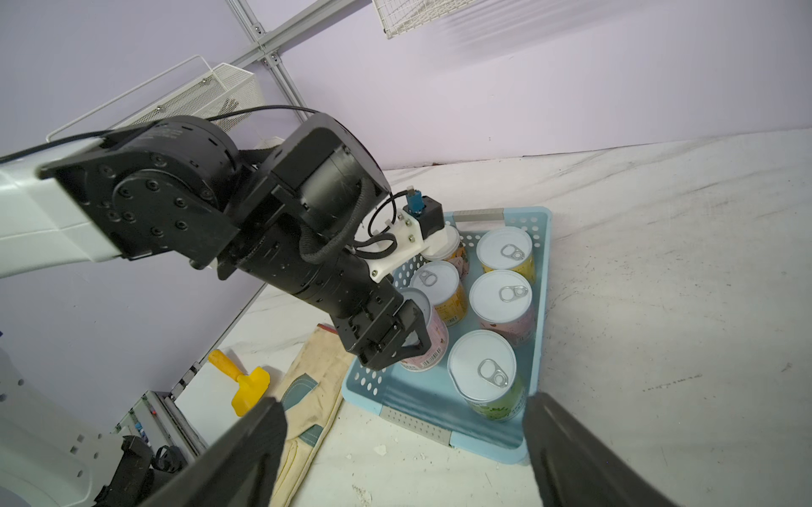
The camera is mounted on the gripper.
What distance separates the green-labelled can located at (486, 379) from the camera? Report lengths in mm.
Around 301 mm.

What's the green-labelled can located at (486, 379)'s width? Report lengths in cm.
It's about 6.8 cm across.

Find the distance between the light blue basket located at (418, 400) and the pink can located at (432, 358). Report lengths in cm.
Looks like 8.1 cm.

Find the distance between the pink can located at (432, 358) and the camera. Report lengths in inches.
Around 13.2 in.

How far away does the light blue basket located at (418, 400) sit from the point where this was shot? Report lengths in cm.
Depth: 37.7 cm.

